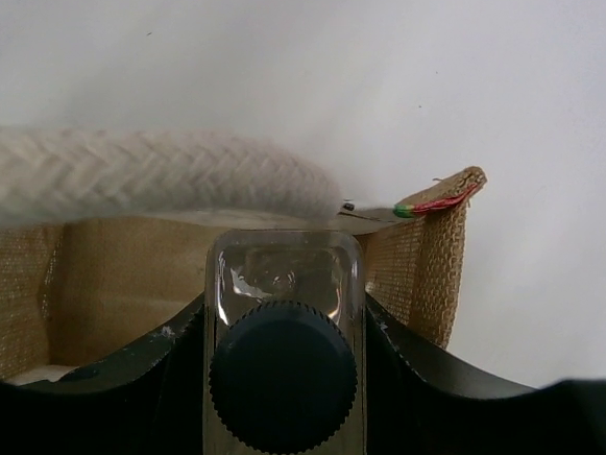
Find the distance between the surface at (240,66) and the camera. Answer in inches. I'd estimate 11.5 in.
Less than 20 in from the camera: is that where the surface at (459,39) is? Yep.
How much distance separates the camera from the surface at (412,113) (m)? About 0.292 m from the camera.
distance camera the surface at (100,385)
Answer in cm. Its depth is about 6.3 cm.
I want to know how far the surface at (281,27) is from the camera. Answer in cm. Depth: 29.6 cm.
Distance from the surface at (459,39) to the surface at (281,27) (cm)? About 13.0 cm.
